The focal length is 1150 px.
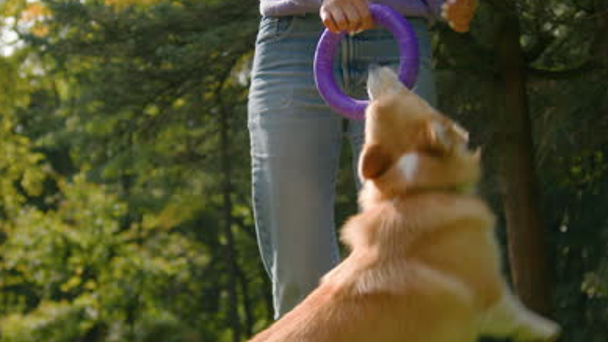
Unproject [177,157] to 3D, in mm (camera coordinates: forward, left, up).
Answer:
(14157, 1563, 165)

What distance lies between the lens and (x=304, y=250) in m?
3.21

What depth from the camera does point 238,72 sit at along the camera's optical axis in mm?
12328

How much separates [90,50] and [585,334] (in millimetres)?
12060

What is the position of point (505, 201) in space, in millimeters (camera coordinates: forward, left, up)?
(11492, -1987, -298)

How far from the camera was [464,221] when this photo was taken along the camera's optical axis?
2.69 m

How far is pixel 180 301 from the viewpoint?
77.8 feet

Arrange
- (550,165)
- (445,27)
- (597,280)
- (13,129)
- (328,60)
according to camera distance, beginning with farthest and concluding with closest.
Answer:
(13,129) → (597,280) → (550,165) → (445,27) → (328,60)

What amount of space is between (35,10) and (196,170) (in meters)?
5.68

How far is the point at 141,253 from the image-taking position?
19624 millimetres

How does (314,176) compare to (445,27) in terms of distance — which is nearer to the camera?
(314,176)

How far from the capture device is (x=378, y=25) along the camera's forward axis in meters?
3.37

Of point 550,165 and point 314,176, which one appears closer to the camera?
point 314,176

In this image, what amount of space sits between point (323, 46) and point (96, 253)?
16.9 m

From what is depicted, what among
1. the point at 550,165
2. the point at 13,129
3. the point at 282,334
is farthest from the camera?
the point at 13,129

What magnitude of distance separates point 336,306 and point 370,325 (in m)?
0.09

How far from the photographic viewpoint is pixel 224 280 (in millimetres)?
24858

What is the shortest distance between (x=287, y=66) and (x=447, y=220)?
2.79 feet

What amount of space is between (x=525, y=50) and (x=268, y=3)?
830 centimetres

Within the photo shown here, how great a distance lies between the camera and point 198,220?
23537 mm

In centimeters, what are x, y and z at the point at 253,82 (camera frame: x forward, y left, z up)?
(344, 15, 27)

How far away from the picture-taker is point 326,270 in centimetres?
321

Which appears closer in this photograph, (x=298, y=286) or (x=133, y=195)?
(x=298, y=286)
